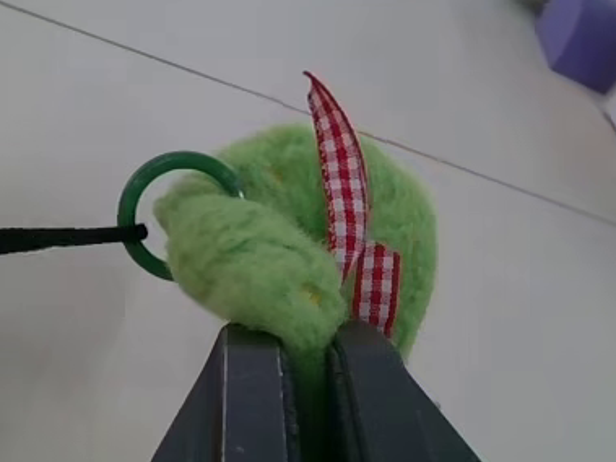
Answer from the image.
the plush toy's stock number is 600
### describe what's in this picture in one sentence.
a dark gripper is over a pale surface with a fuzzy green plush thing that has red and white checkered fabric on it, plus a green ring with a black strap and a bit of something purple in the top corner.

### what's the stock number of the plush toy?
the plush toy's stock number is 600.

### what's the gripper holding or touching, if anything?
part of the fuzzy green plush

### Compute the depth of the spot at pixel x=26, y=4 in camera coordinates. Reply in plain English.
Looks like 0.282 m.

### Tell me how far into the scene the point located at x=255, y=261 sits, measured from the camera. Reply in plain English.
It's about 0.084 m away.

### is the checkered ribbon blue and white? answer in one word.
no

